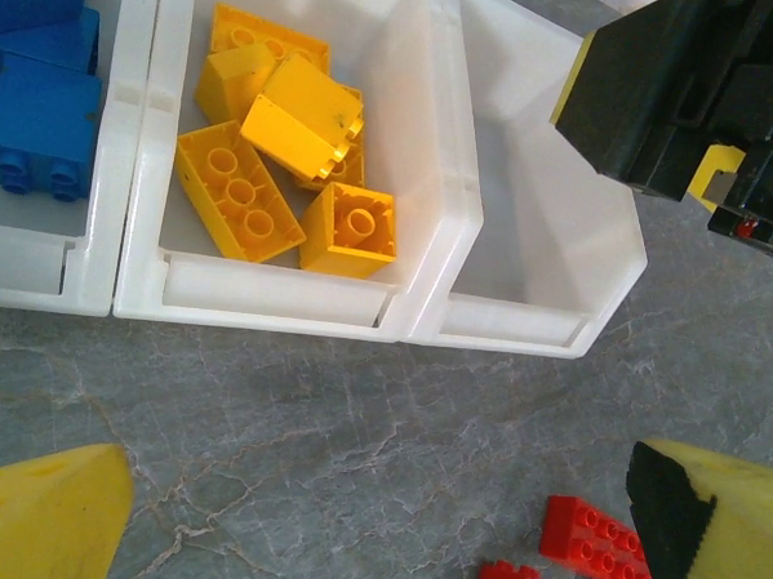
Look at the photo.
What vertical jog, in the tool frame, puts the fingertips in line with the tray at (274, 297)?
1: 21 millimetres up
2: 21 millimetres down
2

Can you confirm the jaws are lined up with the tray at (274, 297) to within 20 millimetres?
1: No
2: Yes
1

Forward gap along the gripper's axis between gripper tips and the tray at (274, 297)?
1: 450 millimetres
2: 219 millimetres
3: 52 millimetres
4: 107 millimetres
4

